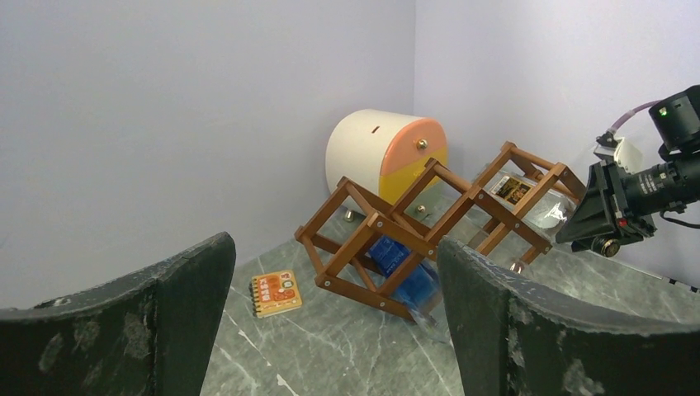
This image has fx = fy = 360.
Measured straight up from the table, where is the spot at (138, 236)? 148 millimetres
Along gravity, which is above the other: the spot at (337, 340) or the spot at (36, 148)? the spot at (36, 148)
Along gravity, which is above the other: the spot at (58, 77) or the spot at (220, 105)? the spot at (58, 77)
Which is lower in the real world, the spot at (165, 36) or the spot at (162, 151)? the spot at (162, 151)
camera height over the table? 474 millimetres
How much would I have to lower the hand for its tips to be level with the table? 385 millimetres
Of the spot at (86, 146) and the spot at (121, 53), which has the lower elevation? the spot at (86, 146)
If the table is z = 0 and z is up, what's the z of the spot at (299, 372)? 0 millimetres
